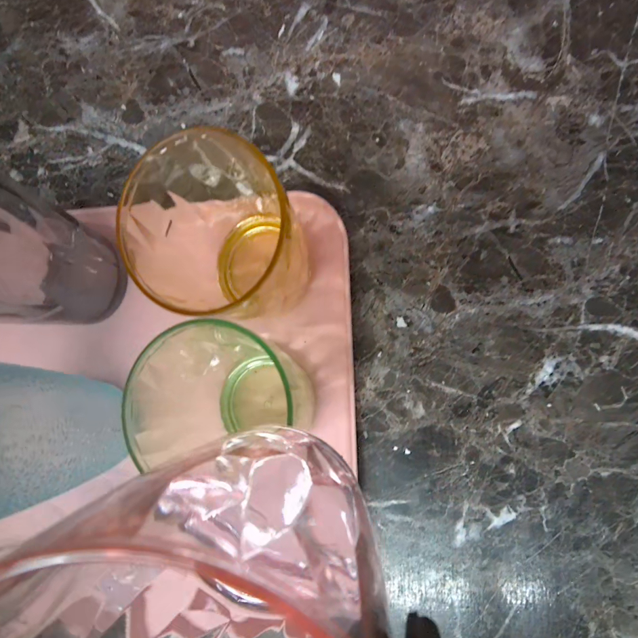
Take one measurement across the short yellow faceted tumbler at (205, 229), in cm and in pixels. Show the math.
True size ≈ 8.7 cm
Edges: (168, 137), (240, 317)
Apparent size = sqrt((240 - 168)^2 + (317 - 137)^2) = 194 px
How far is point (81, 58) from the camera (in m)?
0.323
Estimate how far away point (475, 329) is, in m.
0.295
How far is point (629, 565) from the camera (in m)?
0.285
